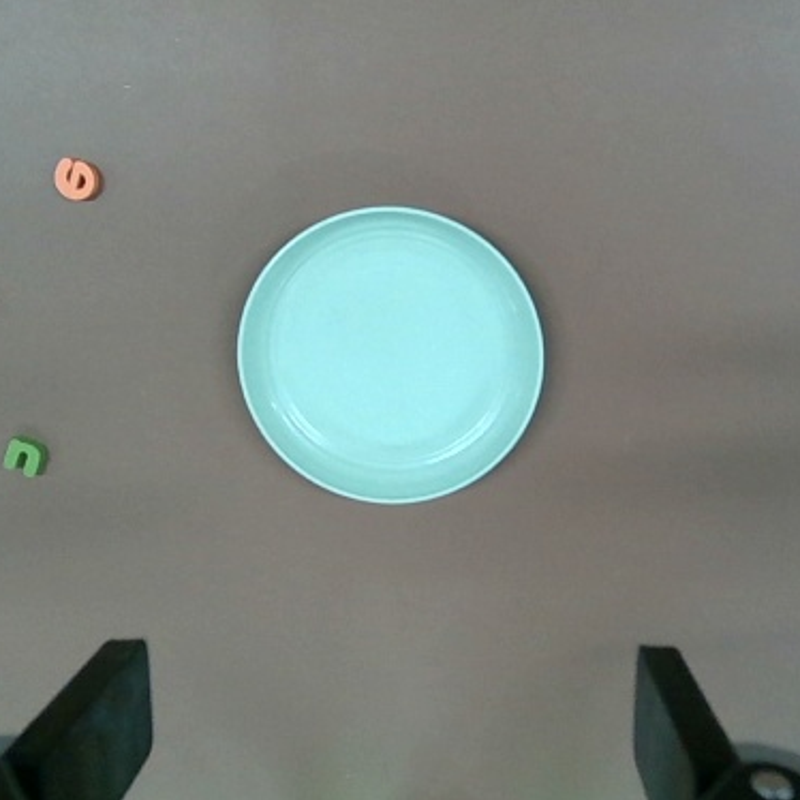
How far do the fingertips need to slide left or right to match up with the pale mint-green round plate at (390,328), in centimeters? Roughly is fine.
Estimate: 3 cm to the left.
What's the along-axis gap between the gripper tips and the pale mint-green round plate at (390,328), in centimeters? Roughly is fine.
It's 40 cm.
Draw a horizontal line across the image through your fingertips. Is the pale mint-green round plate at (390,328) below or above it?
The pale mint-green round plate at (390,328) appears above the fingertips in the image.
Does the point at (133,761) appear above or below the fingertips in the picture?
The point at (133,761) appears below the fingertips in the picture.
